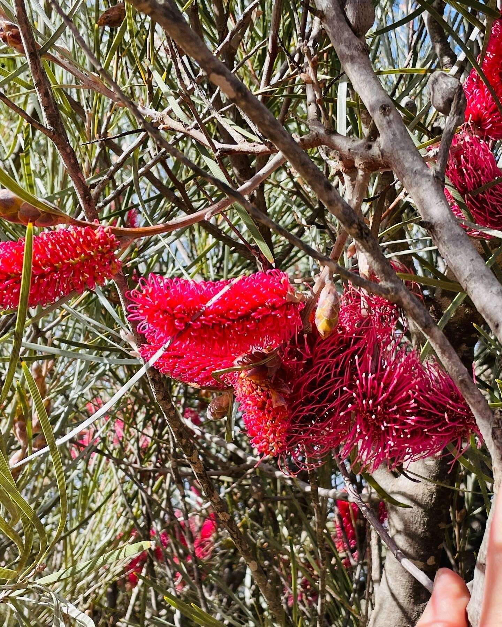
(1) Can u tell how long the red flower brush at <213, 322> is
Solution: around 0.057m
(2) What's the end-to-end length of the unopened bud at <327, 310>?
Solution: around 0.021m
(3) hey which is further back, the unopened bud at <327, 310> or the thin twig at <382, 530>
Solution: the thin twig
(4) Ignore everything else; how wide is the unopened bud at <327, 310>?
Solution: around 0.008m
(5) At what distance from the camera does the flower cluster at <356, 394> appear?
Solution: around 0.357m
